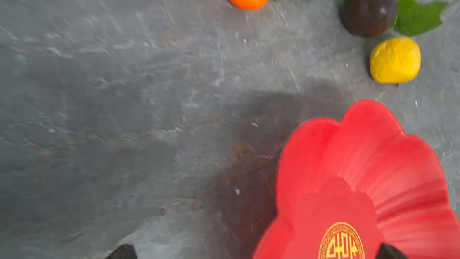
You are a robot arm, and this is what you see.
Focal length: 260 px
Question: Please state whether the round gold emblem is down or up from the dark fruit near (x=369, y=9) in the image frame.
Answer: down

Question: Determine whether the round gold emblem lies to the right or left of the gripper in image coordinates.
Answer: right

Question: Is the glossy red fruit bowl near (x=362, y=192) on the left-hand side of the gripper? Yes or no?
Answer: no

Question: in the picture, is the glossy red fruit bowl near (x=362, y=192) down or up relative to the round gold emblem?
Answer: up

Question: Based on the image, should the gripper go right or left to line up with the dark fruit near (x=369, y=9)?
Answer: right

